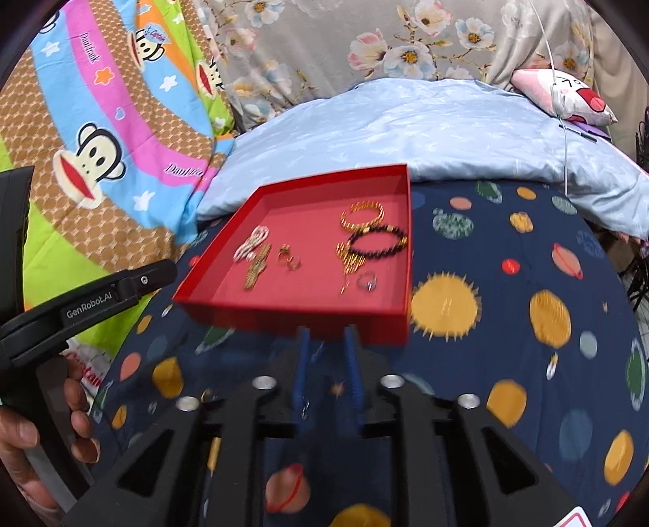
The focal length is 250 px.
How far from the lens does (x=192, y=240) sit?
17.83 inches

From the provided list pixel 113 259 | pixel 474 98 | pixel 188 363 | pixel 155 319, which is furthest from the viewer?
pixel 474 98

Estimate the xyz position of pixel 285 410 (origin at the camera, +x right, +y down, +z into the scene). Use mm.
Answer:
(-13, 43, 70)

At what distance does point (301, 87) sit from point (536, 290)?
1.145 metres

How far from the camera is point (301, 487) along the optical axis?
129 mm

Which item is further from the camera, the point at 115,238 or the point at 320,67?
the point at 320,67

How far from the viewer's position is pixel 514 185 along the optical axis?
0.294 m

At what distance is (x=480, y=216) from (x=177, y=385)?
402 mm

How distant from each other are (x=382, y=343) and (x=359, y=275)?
0.085 meters

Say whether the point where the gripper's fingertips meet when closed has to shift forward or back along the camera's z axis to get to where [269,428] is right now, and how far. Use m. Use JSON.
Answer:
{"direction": "back", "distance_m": 0.064}

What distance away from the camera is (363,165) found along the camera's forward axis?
0.363 metres

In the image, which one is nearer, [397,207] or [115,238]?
[397,207]

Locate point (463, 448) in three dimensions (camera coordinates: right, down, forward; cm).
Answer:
(3.9, 5.0, 5.0)

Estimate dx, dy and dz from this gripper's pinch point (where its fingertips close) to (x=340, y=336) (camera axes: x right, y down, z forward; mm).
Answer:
(11, 13, 65)

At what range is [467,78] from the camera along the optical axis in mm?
697

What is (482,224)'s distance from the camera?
0.840 ft

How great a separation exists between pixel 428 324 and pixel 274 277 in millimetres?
179

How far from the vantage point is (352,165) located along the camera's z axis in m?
0.375

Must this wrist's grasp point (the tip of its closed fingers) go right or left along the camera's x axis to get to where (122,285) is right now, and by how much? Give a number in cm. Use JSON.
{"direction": "left", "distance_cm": 10.1}

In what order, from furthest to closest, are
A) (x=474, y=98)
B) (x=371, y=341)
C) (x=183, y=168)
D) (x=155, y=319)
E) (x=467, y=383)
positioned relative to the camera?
(x=474, y=98) > (x=183, y=168) > (x=155, y=319) > (x=371, y=341) > (x=467, y=383)

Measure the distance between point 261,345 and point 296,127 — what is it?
72.8cm

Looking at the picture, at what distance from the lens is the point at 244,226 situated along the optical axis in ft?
1.171

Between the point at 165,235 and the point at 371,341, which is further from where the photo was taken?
the point at 165,235

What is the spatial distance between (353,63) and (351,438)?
3.851 ft

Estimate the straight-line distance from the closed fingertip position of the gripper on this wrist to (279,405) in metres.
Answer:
0.060

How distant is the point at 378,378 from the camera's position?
0.271 ft

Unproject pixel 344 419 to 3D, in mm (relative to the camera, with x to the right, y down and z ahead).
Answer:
(13, 107, 161)
